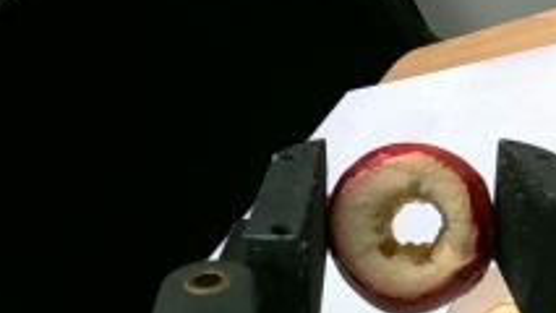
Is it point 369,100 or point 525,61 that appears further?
point 369,100

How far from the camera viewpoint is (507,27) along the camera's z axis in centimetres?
51.8

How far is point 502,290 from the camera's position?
255mm

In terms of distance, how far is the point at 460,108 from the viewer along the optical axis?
43.1cm

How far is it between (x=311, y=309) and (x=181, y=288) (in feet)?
0.05

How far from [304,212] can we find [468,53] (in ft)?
1.65

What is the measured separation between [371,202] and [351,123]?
48.4cm

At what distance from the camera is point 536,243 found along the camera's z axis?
76mm

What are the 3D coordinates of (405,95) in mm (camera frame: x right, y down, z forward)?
(121, -58, 521)

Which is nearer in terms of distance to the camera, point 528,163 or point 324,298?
point 528,163

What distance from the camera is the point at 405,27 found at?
1448 mm

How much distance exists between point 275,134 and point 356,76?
0.914ft

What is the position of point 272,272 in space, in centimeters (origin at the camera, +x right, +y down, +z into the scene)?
(0.0, 1.4, 6.8)

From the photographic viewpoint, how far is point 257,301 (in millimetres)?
65

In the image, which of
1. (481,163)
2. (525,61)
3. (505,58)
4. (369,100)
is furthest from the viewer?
(369,100)

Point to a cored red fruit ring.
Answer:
[411,225]

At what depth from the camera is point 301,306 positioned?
69 mm

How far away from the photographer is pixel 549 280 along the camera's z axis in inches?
2.80
